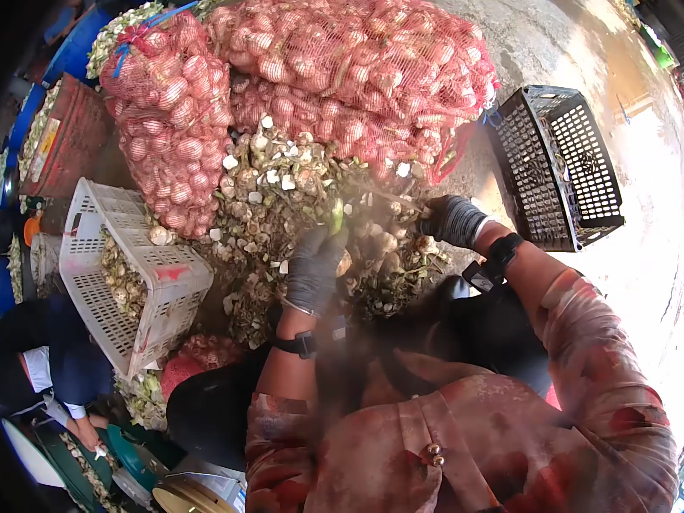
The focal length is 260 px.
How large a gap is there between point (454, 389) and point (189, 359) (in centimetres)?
70.2

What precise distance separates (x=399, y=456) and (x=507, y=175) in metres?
0.756

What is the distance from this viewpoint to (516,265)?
28.7cm

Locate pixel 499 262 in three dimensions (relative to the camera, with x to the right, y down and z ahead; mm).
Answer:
(208, 7, 304)

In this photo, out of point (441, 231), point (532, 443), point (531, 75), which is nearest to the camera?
point (532, 443)

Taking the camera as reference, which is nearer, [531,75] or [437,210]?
[437,210]

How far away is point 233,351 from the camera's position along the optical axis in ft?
2.252

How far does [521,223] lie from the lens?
2.081ft

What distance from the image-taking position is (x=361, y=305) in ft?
2.125

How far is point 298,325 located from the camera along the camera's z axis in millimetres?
331

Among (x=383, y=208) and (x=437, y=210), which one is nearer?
(x=437, y=210)

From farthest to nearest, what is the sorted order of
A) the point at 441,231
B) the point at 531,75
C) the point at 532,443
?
the point at 531,75
the point at 441,231
the point at 532,443

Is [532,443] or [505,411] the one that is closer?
[532,443]

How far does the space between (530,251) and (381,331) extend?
0.436 metres

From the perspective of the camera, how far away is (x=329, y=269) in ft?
1.164

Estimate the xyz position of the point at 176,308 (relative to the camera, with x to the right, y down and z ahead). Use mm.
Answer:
(-446, 135, 593)

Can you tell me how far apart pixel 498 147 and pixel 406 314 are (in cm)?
56.2

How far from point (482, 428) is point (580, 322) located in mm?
178

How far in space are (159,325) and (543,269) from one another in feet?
2.628

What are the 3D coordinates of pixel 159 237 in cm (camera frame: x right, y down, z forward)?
(-48.3, -5.3, 56.9)

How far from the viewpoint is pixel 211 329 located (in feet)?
2.364

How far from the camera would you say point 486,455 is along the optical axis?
0.139 m

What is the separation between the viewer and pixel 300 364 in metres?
0.324
